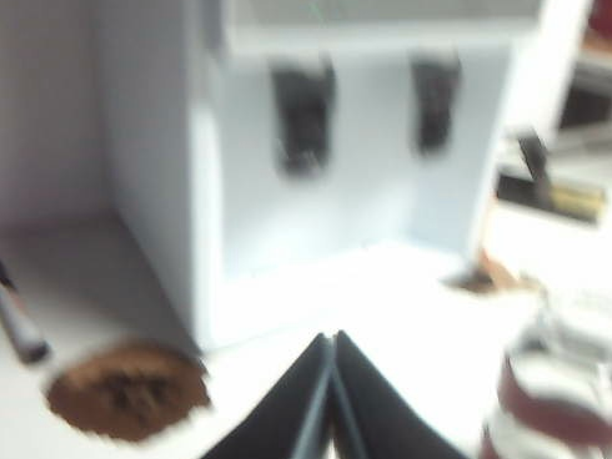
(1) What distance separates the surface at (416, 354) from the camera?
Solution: Around 42.5cm.
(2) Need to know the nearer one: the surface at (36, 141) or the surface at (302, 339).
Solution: The surface at (302, 339).
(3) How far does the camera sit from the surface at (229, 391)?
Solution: Around 38.9cm.
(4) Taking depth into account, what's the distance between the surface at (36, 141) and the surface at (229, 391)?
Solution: Around 28.4cm.
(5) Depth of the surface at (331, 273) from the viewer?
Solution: Around 46.5cm.
